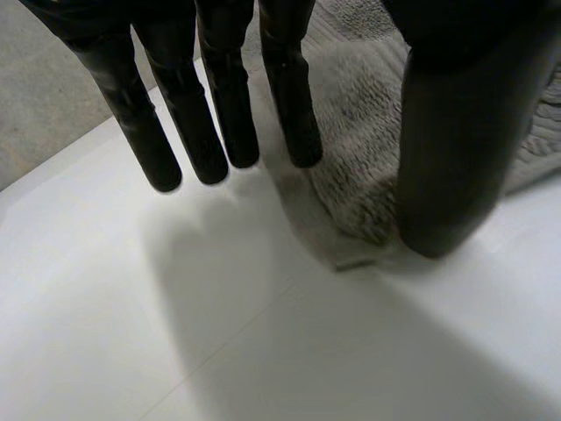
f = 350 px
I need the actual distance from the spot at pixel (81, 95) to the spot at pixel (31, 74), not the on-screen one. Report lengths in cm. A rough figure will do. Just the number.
6
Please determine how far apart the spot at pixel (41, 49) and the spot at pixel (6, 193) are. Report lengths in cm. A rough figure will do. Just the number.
21
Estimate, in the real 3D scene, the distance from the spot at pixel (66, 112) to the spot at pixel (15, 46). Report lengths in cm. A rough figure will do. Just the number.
10
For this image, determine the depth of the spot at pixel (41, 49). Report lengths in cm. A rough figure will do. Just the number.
48
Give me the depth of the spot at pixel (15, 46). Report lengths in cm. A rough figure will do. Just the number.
47
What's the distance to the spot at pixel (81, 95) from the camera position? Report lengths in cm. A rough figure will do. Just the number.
52
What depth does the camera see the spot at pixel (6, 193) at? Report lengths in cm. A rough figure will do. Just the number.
49
